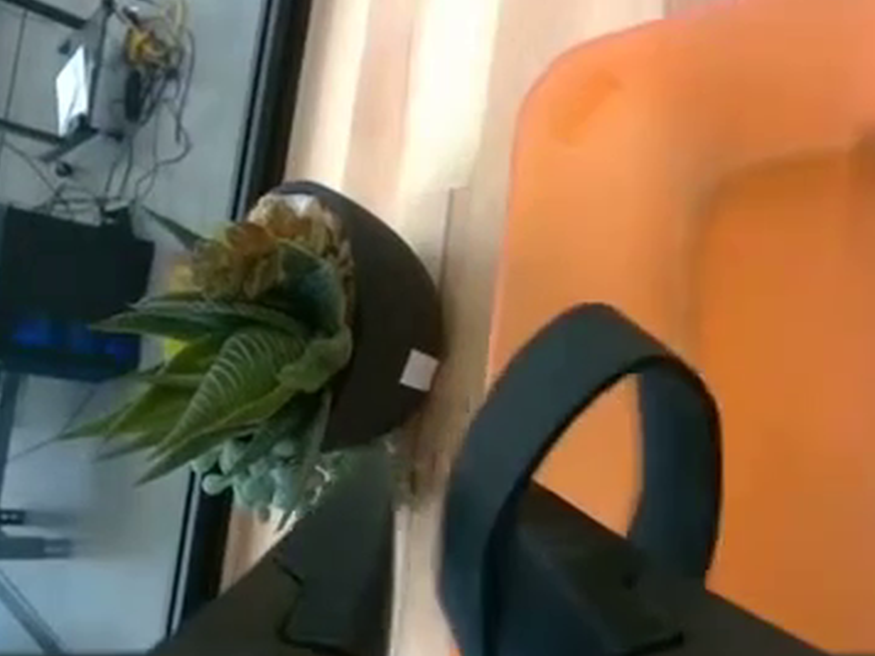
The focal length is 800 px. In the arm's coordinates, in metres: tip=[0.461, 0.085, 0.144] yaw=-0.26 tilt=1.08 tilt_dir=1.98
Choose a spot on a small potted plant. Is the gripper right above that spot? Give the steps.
Small potted plant: at (242, 357)
Where the gripper would land: (817, 574)
Gap right in the image ~ -0.107 m
Gap up in the image ~ 0.065 m
Image right, in the arm's axes = (cos(yaw), sin(yaw)) = (cos(-0.26), sin(-0.26)) = (0.966, -0.257)
Image up, in the arm's axes = (-sin(yaw), cos(yaw)) = (0.257, 0.966)
Move = gap right * image right + gap up * image up = -0.107 * (0.966, -0.257) + 0.065 * (0.257, 0.966) = (-0.087, 0.090) m
Target = tip + move = (0.461, 0.085) + (-0.087, 0.090) = (0.374, 0.175) m
Distance to move = sqrt((-0.087)**2 + 0.090**2) = 0.125 m
Lined up (within 0.02 m)? 0.125 >= 0.02, so no
